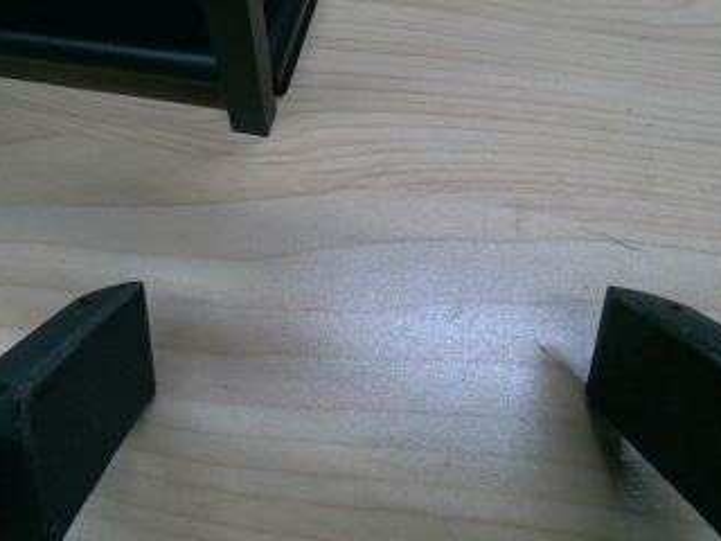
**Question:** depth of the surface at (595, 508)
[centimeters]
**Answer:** 12.1 centimeters

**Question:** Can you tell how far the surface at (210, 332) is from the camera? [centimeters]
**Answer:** 13.3 centimeters

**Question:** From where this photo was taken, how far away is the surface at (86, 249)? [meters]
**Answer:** 0.141 meters

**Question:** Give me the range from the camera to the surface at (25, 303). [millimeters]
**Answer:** 134 millimeters

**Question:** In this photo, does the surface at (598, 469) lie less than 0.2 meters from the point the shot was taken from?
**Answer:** yes

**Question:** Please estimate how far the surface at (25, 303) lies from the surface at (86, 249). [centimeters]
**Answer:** 2.3 centimeters

